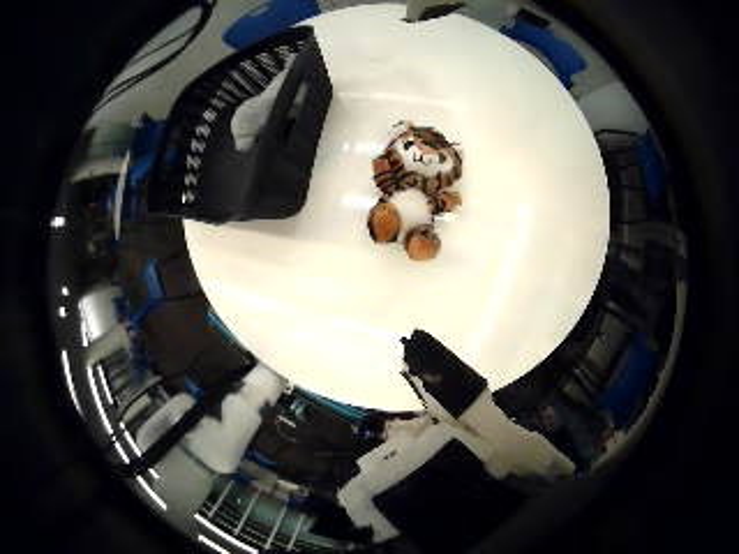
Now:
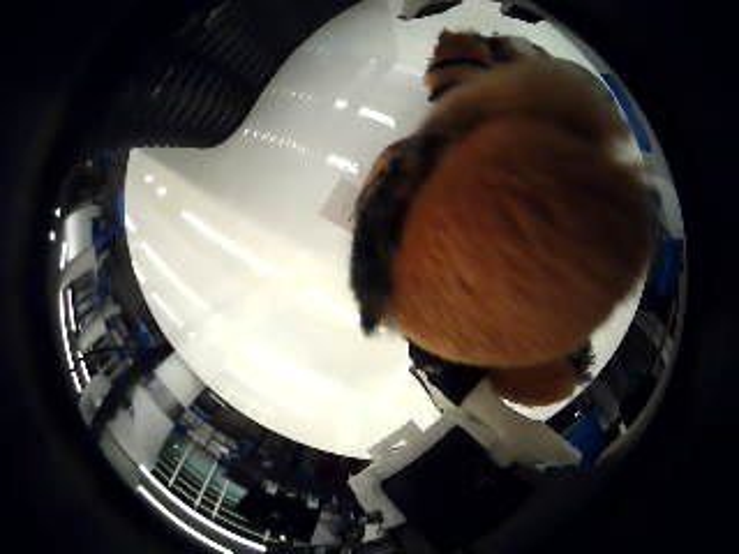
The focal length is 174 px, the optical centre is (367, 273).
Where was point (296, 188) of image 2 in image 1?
[343, 226]
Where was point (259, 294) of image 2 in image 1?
[334, 277]
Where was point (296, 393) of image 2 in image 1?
[361, 338]
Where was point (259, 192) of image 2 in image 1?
[326, 232]
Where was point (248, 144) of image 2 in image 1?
[313, 212]
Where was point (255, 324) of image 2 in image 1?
[333, 296]
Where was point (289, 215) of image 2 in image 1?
[343, 237]
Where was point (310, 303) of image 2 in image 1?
[360, 272]
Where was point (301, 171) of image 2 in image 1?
[343, 219]
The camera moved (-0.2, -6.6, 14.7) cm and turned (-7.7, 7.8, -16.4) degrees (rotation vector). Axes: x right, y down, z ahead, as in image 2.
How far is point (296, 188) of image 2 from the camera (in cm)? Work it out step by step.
Same point in image 1: (343, 226)
Lens distortion: too large to triangulate
Estimated depth ≈ 9.3 cm
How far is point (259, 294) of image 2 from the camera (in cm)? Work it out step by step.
Same point in image 1: (334, 277)
Lens distortion: too large to triangulate
Estimated depth ≈ 11.9 cm
